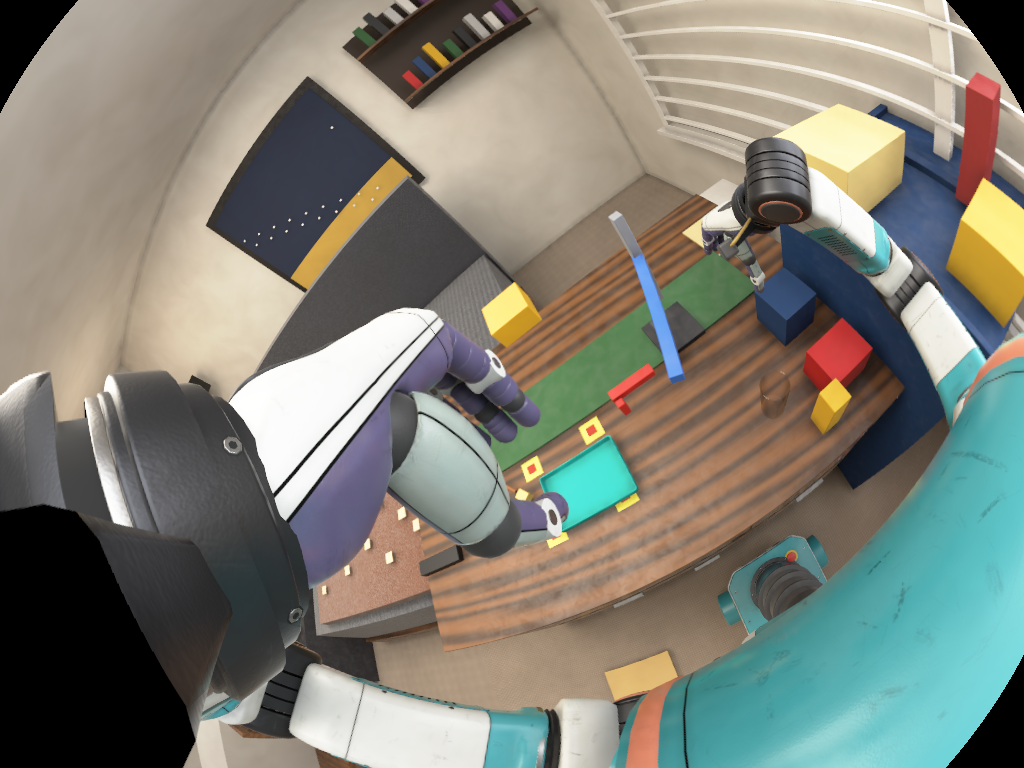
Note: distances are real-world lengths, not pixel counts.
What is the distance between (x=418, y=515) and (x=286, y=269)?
9.124 feet

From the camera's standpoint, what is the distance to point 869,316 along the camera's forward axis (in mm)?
449

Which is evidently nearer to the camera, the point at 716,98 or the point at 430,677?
the point at 716,98

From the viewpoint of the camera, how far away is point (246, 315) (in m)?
2.299

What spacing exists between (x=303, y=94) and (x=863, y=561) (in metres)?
2.629

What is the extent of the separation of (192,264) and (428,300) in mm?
2030

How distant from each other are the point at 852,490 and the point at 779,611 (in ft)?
3.109

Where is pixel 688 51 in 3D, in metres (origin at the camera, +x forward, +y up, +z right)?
(0.878, 1.444, 0.767)

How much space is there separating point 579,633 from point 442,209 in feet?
7.773

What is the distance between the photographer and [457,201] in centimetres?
225.8

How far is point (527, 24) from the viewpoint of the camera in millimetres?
1357

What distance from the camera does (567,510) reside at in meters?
0.153

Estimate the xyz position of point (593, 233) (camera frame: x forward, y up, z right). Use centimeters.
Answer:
(244.5, 114.7, 62.1)

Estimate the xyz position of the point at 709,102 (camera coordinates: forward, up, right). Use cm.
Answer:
(107.8, 132.8, 93.2)

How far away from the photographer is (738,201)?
0.299 metres

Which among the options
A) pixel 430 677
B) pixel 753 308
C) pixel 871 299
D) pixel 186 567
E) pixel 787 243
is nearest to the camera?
pixel 186 567

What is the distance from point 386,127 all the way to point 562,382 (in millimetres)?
2043

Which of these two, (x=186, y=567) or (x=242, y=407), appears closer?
(x=186, y=567)

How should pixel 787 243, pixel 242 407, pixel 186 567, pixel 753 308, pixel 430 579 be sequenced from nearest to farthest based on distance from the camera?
pixel 186 567
pixel 242 407
pixel 787 243
pixel 753 308
pixel 430 579

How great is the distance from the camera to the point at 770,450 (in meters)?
0.587

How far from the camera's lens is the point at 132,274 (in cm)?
149.0

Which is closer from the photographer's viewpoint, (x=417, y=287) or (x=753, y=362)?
(x=753, y=362)

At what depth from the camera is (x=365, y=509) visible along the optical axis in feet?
0.210
